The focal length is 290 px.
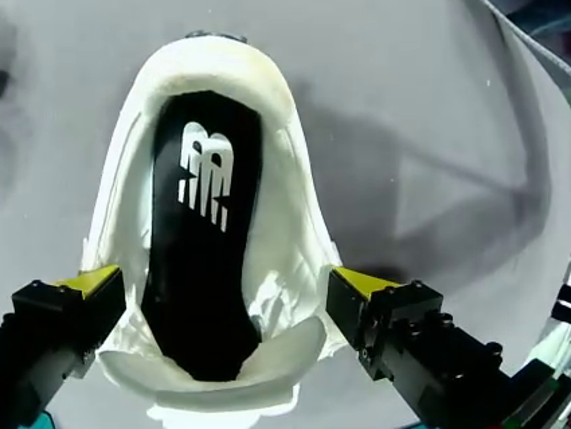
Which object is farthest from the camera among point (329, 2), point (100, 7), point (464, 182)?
point (464, 182)

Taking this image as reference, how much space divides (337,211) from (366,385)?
8.55 inches

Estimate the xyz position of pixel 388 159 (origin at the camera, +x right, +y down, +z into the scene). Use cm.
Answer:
(8.7, -4.3, 22.4)

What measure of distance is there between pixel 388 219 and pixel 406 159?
5.3cm

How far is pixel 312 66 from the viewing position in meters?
0.19

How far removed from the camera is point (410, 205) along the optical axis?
0.24 meters

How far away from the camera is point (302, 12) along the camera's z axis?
18.2cm

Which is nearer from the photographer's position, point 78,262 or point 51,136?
point 51,136

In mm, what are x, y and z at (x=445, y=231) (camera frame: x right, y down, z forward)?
(164, 23, 258)

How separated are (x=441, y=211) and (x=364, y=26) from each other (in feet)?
0.60

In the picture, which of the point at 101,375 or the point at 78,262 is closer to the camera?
the point at 78,262

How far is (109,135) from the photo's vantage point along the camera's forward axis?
0.543ft

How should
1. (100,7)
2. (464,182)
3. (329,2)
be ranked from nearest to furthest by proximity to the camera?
(100,7), (329,2), (464,182)

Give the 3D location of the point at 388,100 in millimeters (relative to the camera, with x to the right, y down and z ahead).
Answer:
(90, -91, 214)

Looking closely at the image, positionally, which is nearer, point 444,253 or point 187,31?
point 187,31

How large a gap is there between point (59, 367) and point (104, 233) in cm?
6.1

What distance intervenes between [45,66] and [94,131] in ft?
0.25

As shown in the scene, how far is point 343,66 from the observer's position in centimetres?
19.9

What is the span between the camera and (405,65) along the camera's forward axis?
0.698ft

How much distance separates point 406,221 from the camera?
0.789ft

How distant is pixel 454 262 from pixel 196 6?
0.35 metres

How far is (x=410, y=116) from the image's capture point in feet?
0.73

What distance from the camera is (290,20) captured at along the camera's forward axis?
0.18m
